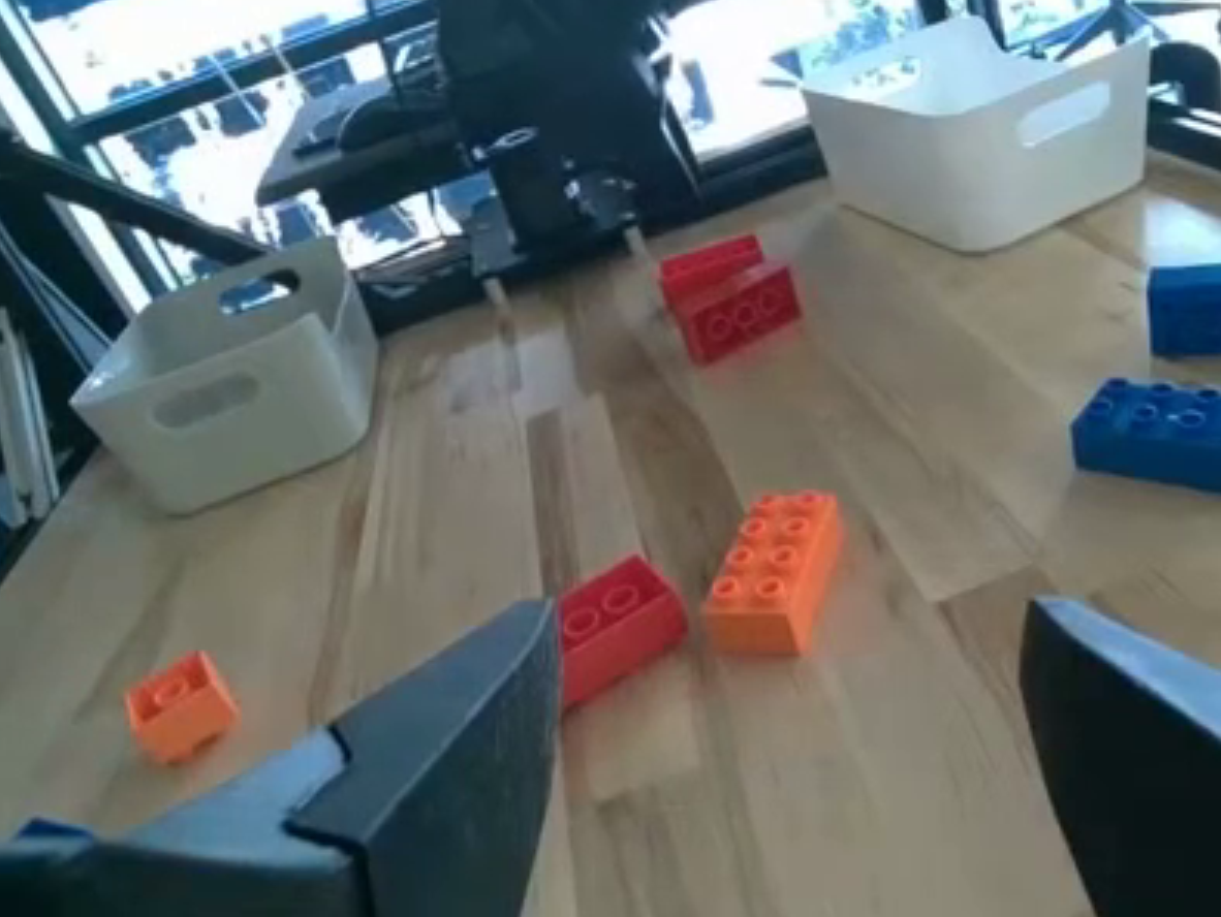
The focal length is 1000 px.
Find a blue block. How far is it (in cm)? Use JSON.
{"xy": [1160, 432], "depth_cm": 34.6}
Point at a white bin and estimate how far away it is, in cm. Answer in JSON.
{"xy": [980, 140], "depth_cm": 51.0}
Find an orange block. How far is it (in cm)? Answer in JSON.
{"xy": [766, 593], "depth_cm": 33.6}
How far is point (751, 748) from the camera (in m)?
0.31
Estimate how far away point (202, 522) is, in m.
0.55
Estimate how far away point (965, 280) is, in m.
0.53
